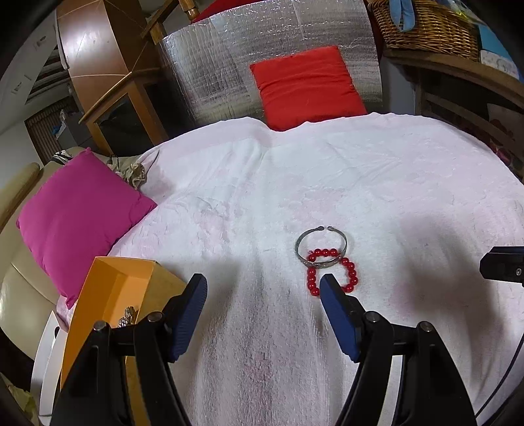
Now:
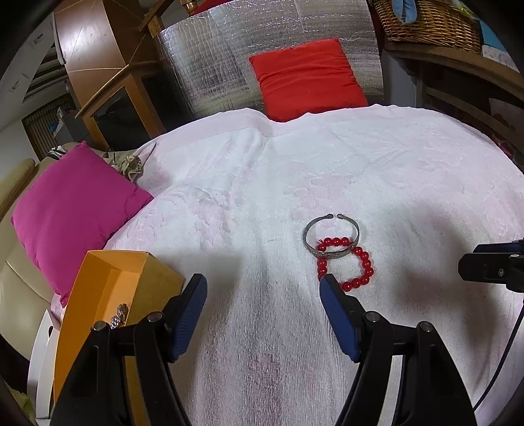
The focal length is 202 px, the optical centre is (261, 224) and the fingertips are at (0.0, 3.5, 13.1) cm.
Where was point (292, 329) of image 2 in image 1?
[283, 331]
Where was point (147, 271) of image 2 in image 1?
[154, 278]
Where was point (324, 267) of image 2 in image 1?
[314, 276]
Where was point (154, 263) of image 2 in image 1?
[160, 271]
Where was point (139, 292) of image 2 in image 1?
[148, 297]
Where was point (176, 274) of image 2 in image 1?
[179, 280]
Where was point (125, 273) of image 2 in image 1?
[131, 278]
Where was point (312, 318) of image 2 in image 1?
[301, 321]
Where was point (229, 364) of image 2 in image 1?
[226, 361]
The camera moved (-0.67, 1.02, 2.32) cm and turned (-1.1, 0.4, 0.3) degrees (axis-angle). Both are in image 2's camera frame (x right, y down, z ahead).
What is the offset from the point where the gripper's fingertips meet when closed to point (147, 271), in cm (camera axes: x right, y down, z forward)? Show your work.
Same point in image 1: (154, 278)
Lens distortion: too large to triangulate
Depth ≈ 17.1 cm
Right of the camera ≈ -11.2 cm
Down from the camera ≈ 4.6 cm
From the fingertips = (right, down, depth) - fingertips = (-11.2, 4.6, 17.1) - (0.0, 3.5, 13.1) = (-11.2, 1.1, 4.0) cm
Is that point where the fingertips would close? no
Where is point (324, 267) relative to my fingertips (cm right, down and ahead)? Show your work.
Same point in image 1: (314, 276)
Lens distortion: too large to triangulate
Depth ≈ 18.9 cm
Right of the camera ≈ 6.2 cm
Down from the camera ≈ 4.2 cm
From the fingertips = (right, down, depth) - fingertips = (6.2, 4.2, 18.9) - (0.0, 3.5, 13.1) = (6.2, 0.7, 5.8) cm
Is that point where the fingertips would close? no
